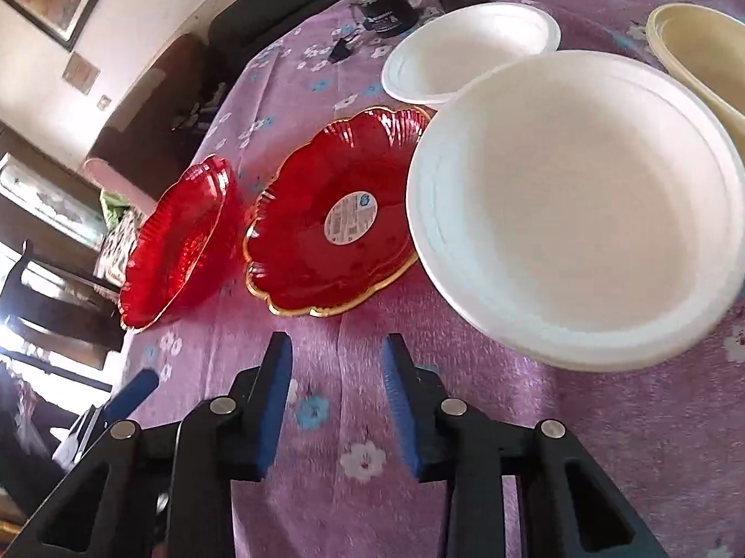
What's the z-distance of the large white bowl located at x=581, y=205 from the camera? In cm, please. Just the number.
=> 13.3
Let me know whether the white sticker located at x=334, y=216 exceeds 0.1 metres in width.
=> no
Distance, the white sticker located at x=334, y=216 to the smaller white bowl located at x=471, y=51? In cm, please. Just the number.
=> 18.1
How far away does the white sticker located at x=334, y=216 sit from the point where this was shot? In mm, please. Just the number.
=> 250
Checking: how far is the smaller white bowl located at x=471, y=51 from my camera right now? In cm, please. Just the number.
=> 22.5
